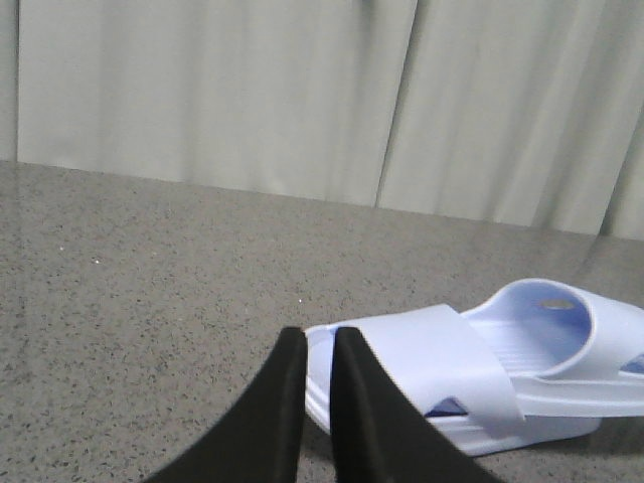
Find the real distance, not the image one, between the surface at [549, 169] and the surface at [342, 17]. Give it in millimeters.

approx 387 mm

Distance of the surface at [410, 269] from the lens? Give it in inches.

It's about 21 in away.

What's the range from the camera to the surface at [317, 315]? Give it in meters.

Looks like 0.41 m.

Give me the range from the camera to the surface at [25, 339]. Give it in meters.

I'd say 0.31 m.

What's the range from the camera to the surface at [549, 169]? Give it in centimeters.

74 cm, roughly.

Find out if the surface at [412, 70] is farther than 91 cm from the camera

no

